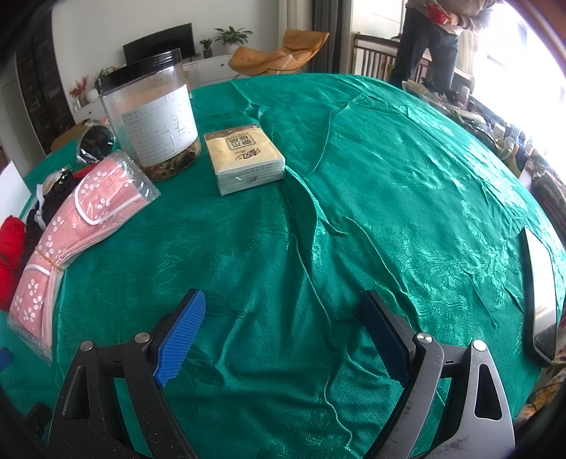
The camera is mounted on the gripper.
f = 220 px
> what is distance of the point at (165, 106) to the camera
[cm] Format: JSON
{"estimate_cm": 14.2}
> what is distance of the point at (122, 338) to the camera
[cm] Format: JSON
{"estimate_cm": 9.8}
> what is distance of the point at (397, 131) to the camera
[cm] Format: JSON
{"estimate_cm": 25.9}
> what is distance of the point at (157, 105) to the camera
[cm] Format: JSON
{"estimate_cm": 13.6}
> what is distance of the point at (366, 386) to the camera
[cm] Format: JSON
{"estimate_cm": 8.5}
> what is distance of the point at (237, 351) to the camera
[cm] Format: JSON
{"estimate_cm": 10.0}
